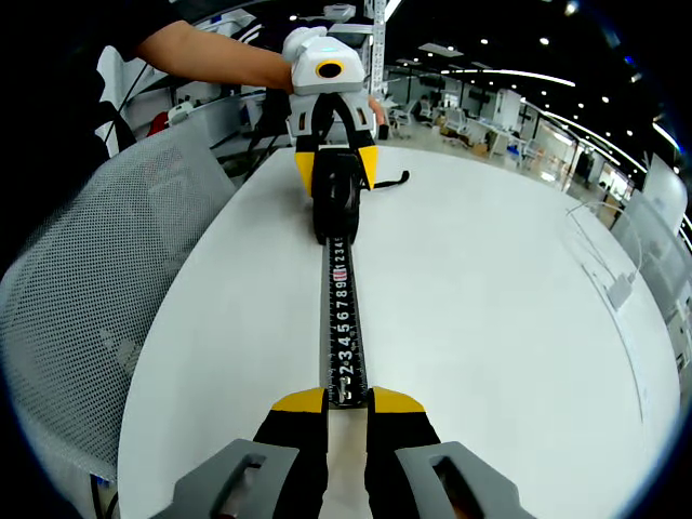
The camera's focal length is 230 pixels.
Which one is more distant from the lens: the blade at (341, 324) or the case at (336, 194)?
It would be the case.
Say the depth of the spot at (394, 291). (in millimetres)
Around 192 millimetres.
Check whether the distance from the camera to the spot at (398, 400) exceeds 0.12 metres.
no
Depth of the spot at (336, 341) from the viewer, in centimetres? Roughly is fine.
I'd say 14 centimetres.
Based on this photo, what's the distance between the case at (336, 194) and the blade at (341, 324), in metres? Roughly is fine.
It's about 0.12 metres.
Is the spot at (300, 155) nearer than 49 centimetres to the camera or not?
yes
